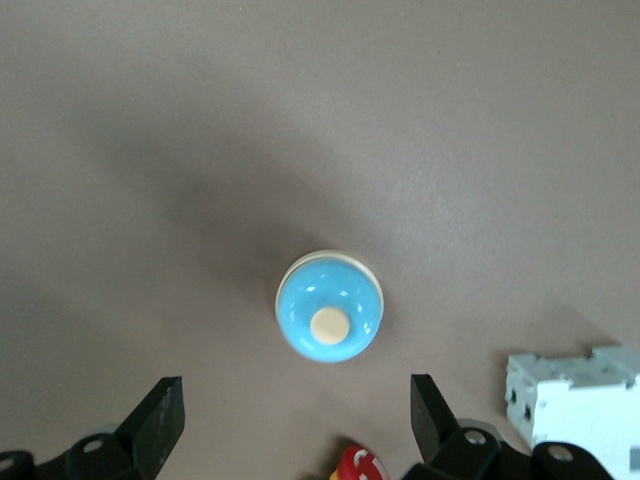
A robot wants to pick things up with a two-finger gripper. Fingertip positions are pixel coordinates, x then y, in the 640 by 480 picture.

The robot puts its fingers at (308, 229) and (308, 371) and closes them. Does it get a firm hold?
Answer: Yes

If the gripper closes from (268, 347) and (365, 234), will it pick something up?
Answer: Yes

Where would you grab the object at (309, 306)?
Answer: [[261, 301], [399, 302]]

